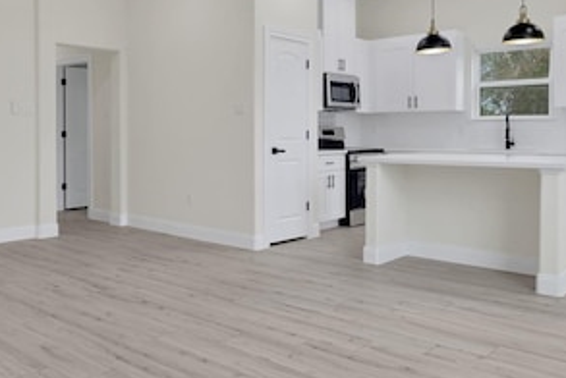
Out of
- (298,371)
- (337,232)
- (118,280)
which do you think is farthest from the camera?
(337,232)

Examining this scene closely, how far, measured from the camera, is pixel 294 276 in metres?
4.48

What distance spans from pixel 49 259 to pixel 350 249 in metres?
2.85

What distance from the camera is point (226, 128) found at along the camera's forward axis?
18.3ft

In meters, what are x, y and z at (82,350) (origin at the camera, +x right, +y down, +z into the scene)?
(-1.08, 0.85, 2.90)

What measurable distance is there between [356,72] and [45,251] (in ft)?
14.6

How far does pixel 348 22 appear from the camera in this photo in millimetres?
7206

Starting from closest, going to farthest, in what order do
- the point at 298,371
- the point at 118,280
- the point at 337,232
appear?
the point at 298,371, the point at 118,280, the point at 337,232

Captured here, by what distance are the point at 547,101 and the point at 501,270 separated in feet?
9.88

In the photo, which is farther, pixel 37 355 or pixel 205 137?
pixel 205 137

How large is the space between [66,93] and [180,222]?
3298mm

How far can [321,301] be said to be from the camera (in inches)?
152

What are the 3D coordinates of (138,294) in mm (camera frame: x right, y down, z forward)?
(-1050, 746, 3913)

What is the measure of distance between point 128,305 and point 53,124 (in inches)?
123

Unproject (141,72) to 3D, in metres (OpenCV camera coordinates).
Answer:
(-1.71, -1.41, 6.36)

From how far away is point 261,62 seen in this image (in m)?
5.38

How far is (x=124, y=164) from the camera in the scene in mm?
6617

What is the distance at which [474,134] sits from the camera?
7.26m

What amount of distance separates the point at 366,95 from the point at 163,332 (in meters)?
5.18

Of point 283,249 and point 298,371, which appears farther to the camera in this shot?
point 283,249

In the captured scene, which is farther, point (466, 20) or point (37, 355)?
point (466, 20)

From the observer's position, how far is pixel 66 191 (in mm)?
7962

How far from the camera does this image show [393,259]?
5.02 meters
